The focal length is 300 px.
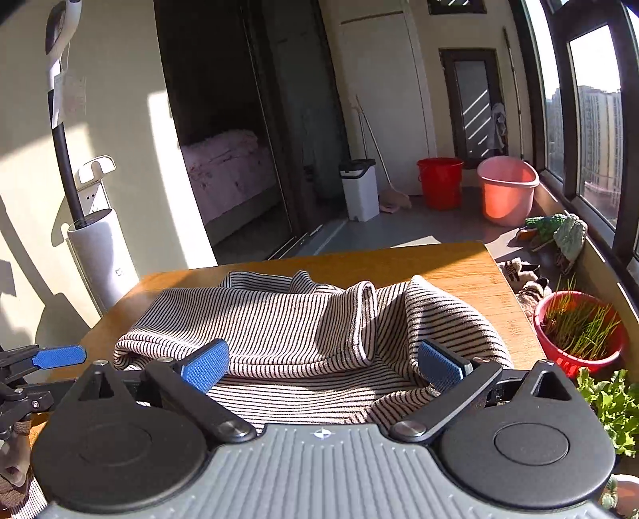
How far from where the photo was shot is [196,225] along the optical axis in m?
0.90

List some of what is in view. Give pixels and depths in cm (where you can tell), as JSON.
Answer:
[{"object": "wooden bench", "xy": [459, 264], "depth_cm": 33.5}, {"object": "rumpled striped garment", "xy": [280, 327]}]

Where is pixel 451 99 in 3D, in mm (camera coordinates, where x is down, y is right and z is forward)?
(-1270, 943, 1776)

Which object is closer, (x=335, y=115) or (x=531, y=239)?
(x=531, y=239)

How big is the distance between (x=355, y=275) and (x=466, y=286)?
133mm

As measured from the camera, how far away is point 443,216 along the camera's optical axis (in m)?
1.77

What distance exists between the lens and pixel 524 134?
5.390 feet

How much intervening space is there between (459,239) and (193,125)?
5.519 ft

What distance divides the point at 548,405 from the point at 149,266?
2.937 ft

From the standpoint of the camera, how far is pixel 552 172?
151.3 cm

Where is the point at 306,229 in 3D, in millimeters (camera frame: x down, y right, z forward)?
(-245, -105, 1737)

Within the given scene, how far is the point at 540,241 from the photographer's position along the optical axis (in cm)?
117.2

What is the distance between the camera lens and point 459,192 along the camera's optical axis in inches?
72.25

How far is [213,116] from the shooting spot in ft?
5.41

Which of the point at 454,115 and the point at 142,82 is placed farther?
the point at 454,115

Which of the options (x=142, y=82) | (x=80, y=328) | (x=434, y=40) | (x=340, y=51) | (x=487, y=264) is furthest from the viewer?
(x=340, y=51)

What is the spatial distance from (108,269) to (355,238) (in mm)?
1433

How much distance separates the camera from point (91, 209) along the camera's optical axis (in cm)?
56.2
